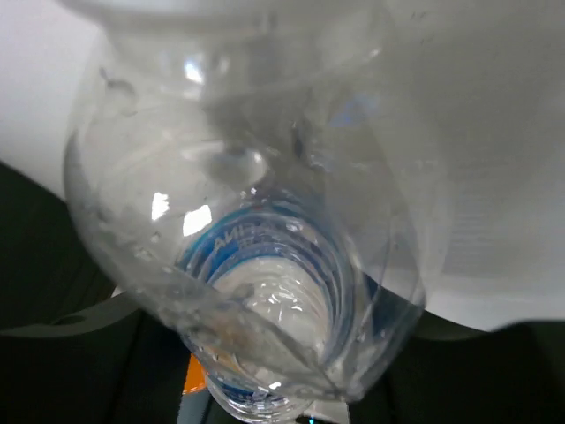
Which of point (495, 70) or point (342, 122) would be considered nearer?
point (495, 70)

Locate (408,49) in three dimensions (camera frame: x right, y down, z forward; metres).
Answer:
(0.024, -0.032, 0.065)

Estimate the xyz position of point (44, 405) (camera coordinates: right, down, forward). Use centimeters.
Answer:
(-3.8, 3.0, 5.5)

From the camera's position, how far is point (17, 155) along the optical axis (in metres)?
0.147

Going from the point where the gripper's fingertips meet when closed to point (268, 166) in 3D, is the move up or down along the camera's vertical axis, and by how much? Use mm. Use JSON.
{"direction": "up", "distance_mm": 32}

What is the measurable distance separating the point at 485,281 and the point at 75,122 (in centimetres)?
15.6

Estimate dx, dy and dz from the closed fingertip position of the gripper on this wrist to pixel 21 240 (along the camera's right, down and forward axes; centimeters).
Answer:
(-12.2, -0.5, 1.9)

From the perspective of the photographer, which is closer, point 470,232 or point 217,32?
point 217,32

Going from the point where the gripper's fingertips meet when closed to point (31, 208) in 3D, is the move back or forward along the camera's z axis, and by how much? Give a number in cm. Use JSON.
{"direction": "forward", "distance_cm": 2.3}

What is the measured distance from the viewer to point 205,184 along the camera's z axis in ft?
0.389

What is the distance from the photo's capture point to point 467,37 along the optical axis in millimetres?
61

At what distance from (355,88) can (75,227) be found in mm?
177

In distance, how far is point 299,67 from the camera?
7.7 centimetres

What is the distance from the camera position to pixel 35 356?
4.9 centimetres

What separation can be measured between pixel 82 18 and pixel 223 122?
0.040 metres

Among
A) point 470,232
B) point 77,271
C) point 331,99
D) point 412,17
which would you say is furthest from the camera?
point 77,271

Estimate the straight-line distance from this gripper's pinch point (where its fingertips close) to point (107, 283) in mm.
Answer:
132

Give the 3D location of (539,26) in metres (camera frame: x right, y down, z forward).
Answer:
(0.042, -0.031, 0.057)

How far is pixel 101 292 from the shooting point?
21.9 cm

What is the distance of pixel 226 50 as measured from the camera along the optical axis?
78 mm

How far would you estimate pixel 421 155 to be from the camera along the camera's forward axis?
8.5 centimetres

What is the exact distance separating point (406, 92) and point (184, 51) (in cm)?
5.2

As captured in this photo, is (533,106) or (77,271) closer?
(533,106)

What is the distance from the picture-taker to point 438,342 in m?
0.046

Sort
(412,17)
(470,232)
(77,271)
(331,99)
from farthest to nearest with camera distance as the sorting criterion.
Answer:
(77,271)
(470,232)
(331,99)
(412,17)

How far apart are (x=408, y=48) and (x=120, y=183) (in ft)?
0.371
